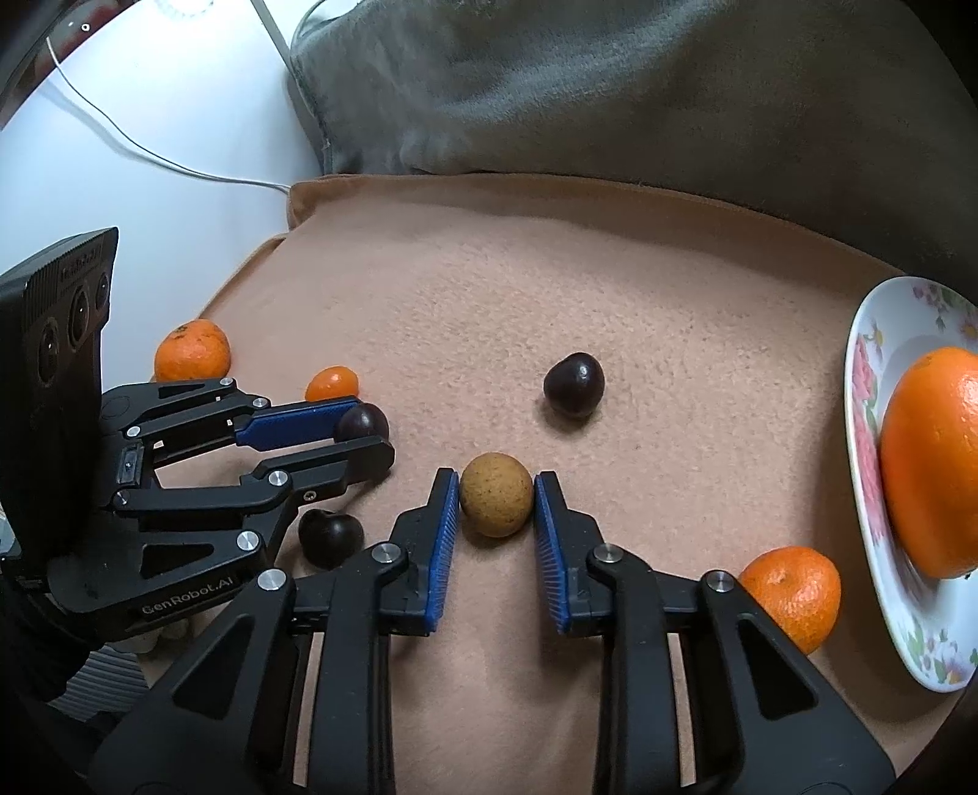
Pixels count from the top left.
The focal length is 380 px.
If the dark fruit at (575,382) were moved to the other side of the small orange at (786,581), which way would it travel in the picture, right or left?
Right
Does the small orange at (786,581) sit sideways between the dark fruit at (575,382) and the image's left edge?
No
